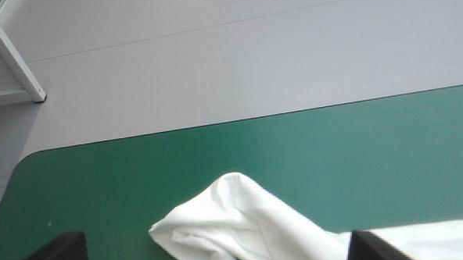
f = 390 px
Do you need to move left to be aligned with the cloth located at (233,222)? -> No.
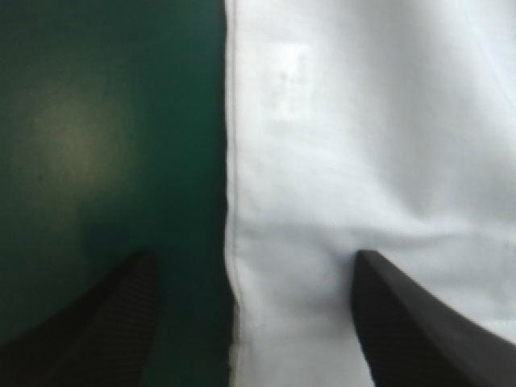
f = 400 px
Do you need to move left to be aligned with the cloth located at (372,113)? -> No.
